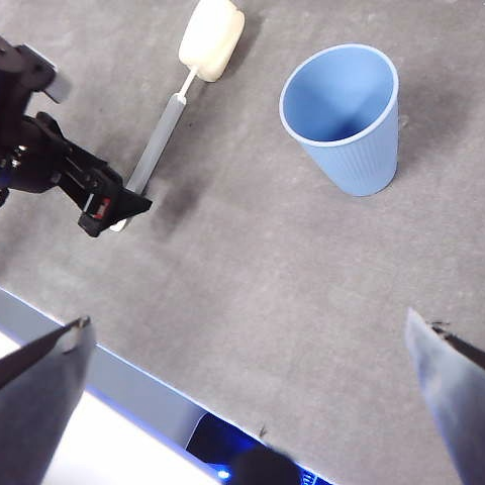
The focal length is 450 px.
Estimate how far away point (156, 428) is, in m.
0.42
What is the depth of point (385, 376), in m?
0.34
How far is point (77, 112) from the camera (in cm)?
58.9
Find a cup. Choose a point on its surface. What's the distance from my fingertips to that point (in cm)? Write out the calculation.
Where the fingertips would meet: pixel (255, 329), depth ≈ 13.4 cm
Cup: pixel (338, 101), depth ≈ 36.3 cm
Forward = object depth − fingertip depth = 36.3 − 13.4 = 22.9 cm
Right of the fingertips ≈ 6.6 cm
Down from the fingertips ≈ -13.7 cm
Total distance = √(forward² + right² + down²) = √(22.9² + 6.6² + (-13.7)²) = 27.5 cm
